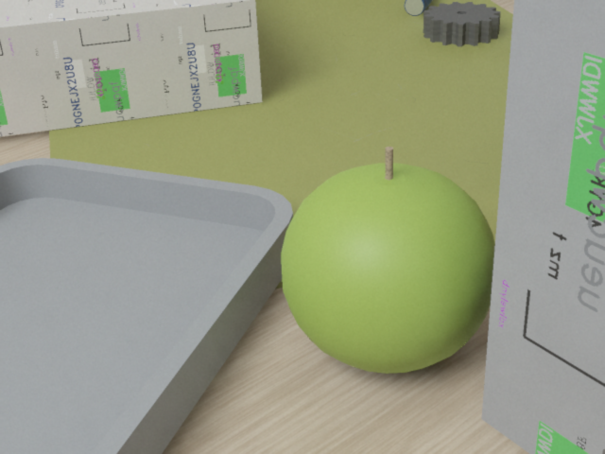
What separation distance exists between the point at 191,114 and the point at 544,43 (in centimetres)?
30.3

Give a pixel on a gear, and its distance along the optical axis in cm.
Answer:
[461, 24], 56.0 cm

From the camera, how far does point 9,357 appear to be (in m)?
0.31

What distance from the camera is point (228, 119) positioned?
48.2cm

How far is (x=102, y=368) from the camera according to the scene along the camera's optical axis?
11.80 inches

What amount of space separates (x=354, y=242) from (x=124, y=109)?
0.25m

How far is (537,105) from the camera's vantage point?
21.8 centimetres

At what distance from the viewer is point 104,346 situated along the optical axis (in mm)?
310

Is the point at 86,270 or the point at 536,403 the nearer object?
the point at 536,403

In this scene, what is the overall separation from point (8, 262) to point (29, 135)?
0.14 metres

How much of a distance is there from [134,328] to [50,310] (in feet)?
0.12

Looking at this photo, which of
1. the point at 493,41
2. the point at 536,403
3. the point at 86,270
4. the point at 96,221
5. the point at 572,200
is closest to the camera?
the point at 572,200

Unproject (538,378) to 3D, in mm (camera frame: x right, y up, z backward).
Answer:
(65, -42, -251)

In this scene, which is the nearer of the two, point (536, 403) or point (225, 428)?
point (536, 403)

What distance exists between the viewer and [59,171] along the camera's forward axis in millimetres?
398

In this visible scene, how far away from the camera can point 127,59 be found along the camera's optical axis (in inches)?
18.48

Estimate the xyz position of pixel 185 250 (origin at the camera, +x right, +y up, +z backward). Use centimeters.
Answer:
(-4.7, -0.9, -36.3)

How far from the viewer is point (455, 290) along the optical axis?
267 mm
